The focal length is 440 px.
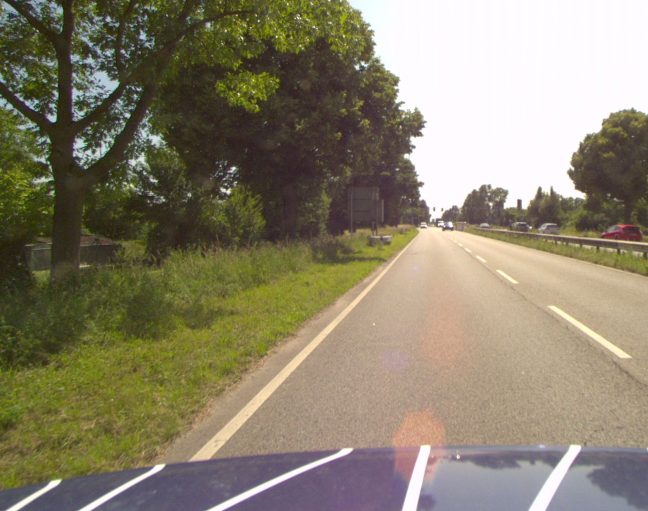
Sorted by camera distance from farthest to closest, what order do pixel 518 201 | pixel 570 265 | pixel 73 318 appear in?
pixel 518 201
pixel 570 265
pixel 73 318

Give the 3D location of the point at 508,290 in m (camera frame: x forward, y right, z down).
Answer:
(9.91, 4.43, 0.85)

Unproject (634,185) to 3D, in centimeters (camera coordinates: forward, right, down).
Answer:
(4038, 3283, -721)

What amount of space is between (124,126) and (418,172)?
181ft

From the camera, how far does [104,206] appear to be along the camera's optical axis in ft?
35.4

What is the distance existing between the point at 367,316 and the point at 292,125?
1286 cm

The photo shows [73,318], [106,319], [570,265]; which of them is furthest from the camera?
[570,265]

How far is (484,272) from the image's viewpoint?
535 inches

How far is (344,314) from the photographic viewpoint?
332 inches

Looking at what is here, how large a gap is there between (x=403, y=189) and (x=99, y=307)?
53.9m

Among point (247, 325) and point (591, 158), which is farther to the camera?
point (591, 158)

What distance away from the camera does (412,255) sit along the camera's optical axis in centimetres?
2164

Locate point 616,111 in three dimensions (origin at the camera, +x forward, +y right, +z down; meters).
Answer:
(45.25, 34.59, -17.01)

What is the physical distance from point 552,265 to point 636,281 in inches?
181

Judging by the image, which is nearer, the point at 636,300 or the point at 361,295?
the point at 636,300

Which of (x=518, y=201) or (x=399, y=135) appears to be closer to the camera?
(x=399, y=135)

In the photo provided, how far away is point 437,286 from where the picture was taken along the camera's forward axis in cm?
1114

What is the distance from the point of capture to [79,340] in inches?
259

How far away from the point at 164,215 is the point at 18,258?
12219 millimetres

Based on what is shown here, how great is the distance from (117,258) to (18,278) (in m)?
17.6

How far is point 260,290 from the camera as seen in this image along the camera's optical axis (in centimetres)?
1095

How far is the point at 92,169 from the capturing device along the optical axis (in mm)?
10039

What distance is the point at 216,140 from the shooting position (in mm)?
18192
